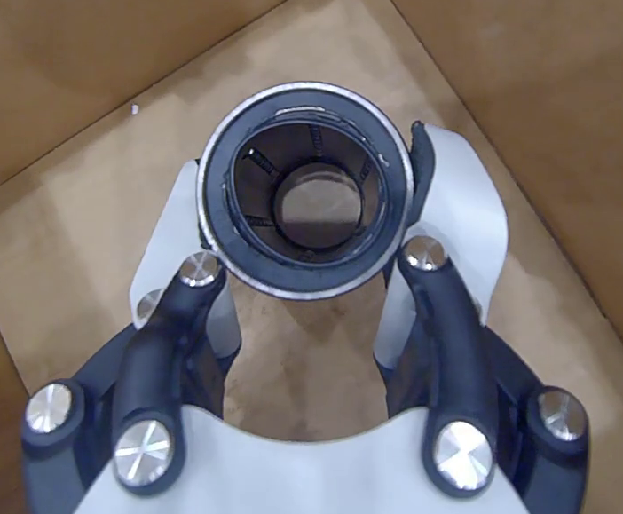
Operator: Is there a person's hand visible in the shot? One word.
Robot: No
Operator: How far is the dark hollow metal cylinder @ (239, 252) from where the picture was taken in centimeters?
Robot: 9.9 cm.
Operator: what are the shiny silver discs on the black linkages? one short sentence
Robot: They look like metal pin caps at the gripper's joints.
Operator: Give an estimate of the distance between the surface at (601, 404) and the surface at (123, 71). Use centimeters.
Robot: 21.4 cm.
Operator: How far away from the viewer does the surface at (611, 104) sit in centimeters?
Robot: 8.0 cm.
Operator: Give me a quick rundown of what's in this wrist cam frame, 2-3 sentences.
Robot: A two-fingered gripper in white and black reaches in from the bottom of the frame, with a hollow round part between its fingers. Below it is a brown surface with brown walls around it, like the inside of a cardboard box.
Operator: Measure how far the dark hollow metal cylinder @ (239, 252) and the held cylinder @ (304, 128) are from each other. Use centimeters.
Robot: 3.3 cm.
